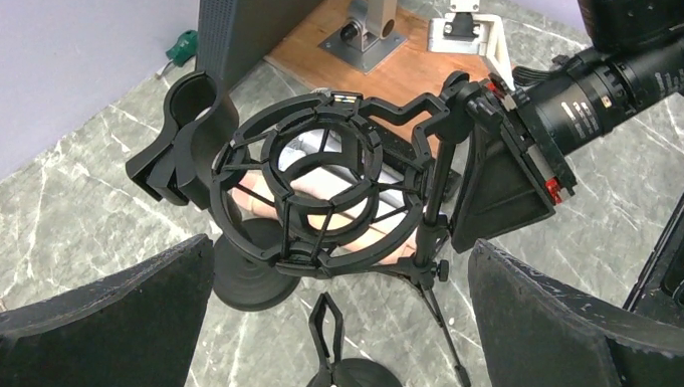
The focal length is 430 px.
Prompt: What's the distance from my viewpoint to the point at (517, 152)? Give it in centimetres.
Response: 28.2 centimetres

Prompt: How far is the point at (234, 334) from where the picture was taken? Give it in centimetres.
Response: 46.7 centimetres

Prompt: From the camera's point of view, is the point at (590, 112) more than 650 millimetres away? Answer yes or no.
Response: no

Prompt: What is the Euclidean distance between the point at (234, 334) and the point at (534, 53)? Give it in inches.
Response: 22.8 inches

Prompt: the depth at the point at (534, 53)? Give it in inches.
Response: 25.6 inches

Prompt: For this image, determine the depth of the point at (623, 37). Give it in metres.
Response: 0.256 metres

